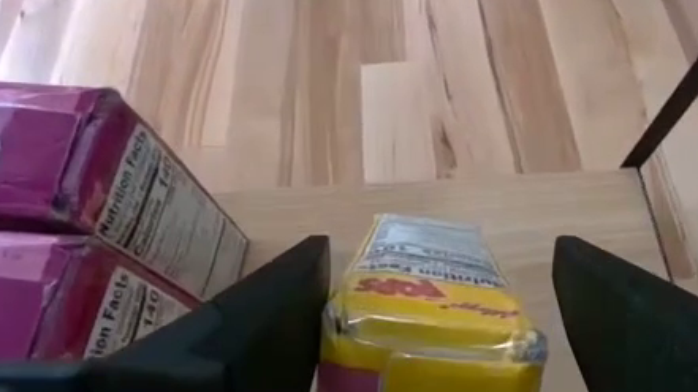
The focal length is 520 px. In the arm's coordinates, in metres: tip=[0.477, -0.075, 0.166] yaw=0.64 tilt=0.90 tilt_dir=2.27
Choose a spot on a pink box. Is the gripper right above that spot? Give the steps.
Pink box: pixel (7, 296)
Going straight down, the gripper lands at: (448, 387)
Error right in the image ≈ -0.097 m
Error up in the image ≈ -0.006 m (measured parallel to the ground, though from here the point appears above the landing spot)
Image right, in the arm's axes = (cos(yaw), sin(yaw)) = (cos(0.64), sin(0.64)) = (0.802, 0.597)
Image up, in the arm's axes = (-sin(yaw), cos(yaw)) = (-0.597, 0.802)
Move = error right × image right + error up × image up = -0.097 × (0.802, 0.597) + (-0.006) × (-0.597, 0.802) = (-0.074, -0.063) m
New position = tip + move = (0.477, -0.075) + (-0.074, -0.063) = (0.403, -0.138) m
Length of the move = √((-0.074)² + (-0.063)²) = 0.097 m
Lined up (within 0.02 m)? 0.097 ≥ 0.02, so no
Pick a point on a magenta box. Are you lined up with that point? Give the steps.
Magenta box: pixel (24, 157)
Going straight down, the gripper lands at: (448, 387)
Error right in the image ≈ -0.106 m
Error up in the image ≈ 0.029 m
Image right, in the arm's axes = (cos(yaw), sin(yaw)) = (cos(0.64), sin(0.64)) = (0.802, 0.597)
Image up, in the arm's axes = (-sin(yaw), cos(yaw)) = (-0.597, 0.802)
Move = error right × image right + error up × image up = -0.106 × (0.802, 0.597) + 0.029 × (-0.597, 0.802) = (-0.102, -0.040) m
New position = tip + move = (0.477, -0.075) + (-0.102, -0.040) = (0.375, -0.115) m
Length of the move = √((-0.102)² + (-0.040)²) = 0.110 m
Lined up (within 0.02 m)? 0.110 ≥ 0.02, so no
